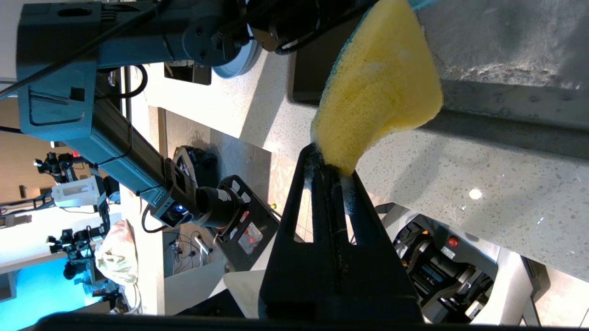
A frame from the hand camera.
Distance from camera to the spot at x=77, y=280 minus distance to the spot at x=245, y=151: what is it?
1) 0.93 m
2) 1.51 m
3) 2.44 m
3
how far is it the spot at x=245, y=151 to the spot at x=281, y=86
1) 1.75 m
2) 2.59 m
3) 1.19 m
1
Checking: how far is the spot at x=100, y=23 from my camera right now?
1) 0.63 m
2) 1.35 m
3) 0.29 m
3
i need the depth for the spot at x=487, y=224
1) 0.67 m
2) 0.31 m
2
